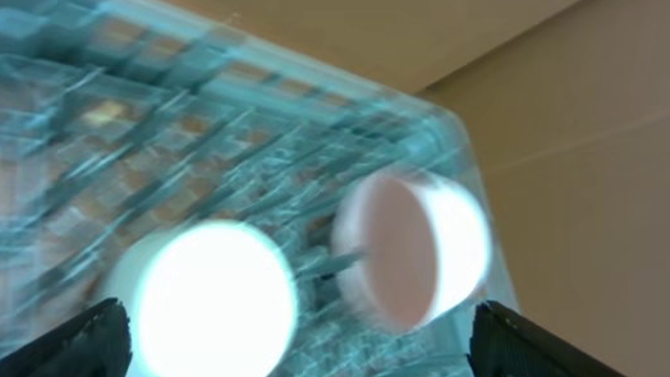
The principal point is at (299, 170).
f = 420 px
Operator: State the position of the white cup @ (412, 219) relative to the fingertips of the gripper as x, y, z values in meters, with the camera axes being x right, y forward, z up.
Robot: (0.072, 0.168, 0.004)
